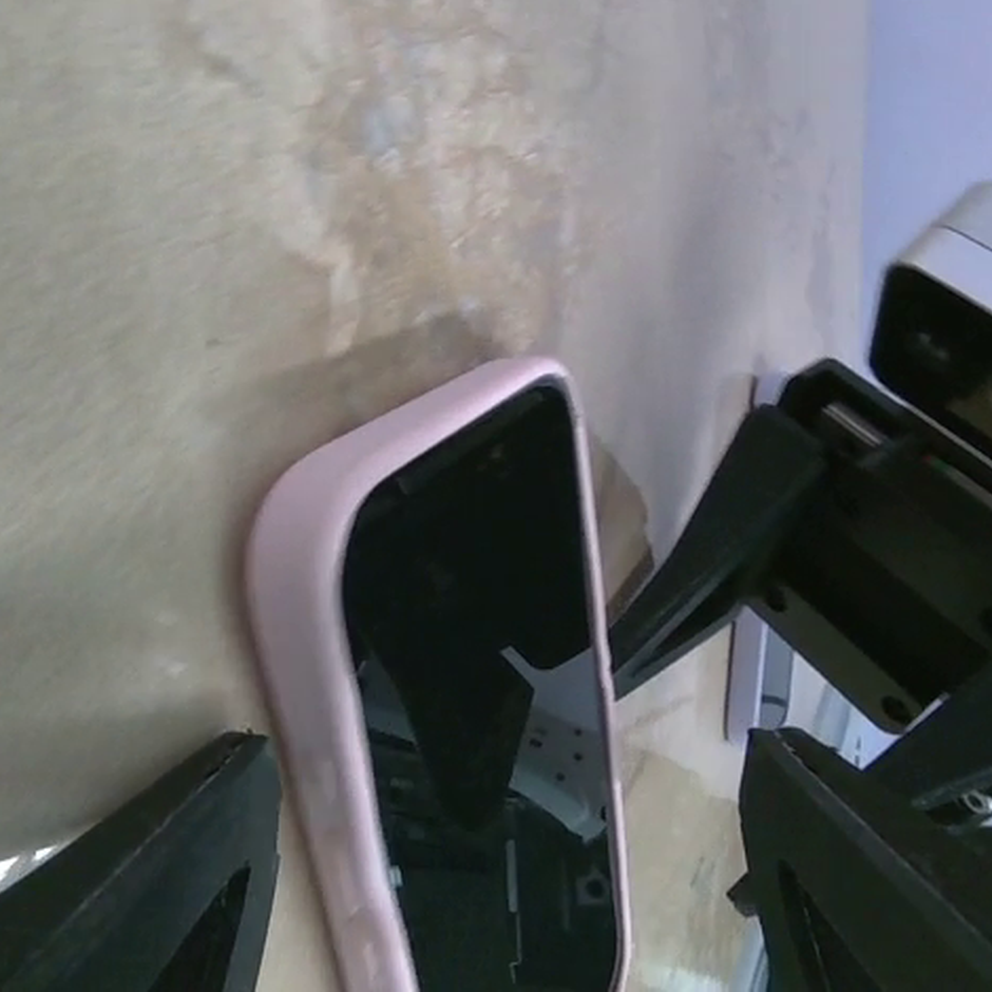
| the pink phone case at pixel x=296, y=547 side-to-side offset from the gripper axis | 2.4 cm to the left. |
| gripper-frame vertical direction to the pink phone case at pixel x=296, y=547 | Up. |
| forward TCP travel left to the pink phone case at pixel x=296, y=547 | 1.0 cm. |
